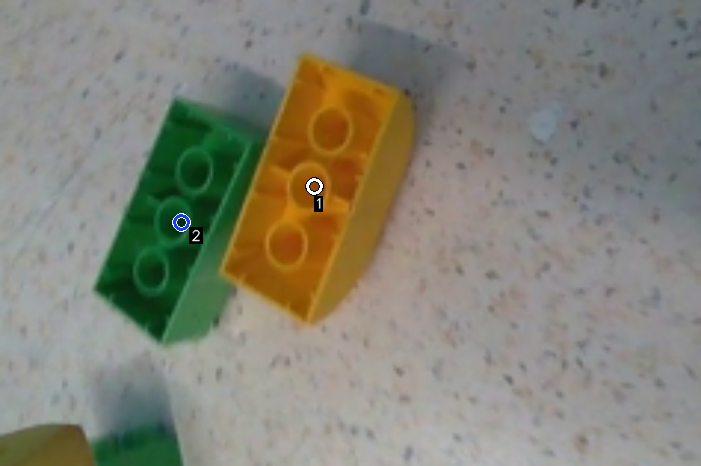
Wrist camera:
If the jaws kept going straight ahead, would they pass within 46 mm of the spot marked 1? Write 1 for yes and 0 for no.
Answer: 1
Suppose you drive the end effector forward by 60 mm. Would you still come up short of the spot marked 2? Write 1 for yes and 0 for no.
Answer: 1
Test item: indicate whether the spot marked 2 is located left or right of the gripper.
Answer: left
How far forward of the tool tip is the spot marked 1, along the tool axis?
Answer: 106 mm
